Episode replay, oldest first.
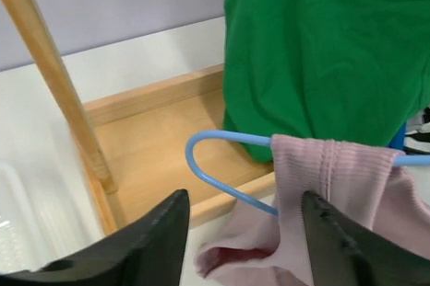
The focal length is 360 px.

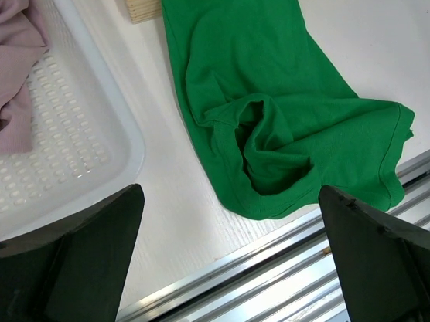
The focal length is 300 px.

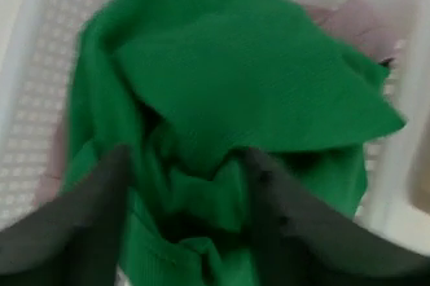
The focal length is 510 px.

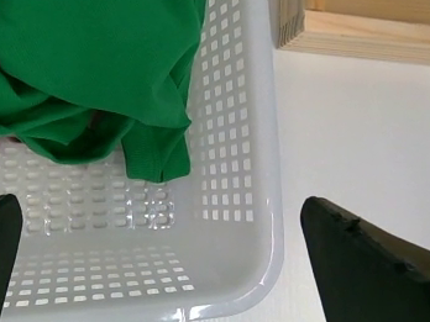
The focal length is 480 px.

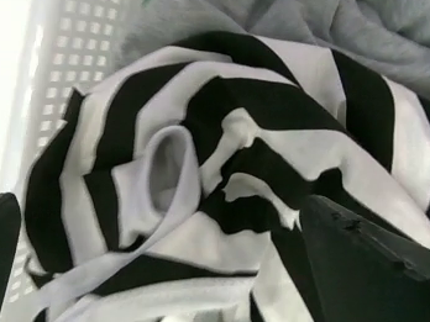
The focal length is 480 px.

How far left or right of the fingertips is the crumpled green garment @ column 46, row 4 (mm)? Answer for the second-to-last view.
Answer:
left by 67
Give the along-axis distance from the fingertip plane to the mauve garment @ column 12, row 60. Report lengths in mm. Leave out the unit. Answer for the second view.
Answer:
190
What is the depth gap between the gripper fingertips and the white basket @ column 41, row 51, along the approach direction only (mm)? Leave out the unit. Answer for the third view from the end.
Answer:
167
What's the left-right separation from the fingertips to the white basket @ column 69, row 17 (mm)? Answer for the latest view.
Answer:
left by 57
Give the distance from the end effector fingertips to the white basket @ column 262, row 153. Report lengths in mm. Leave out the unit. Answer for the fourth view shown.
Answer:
145
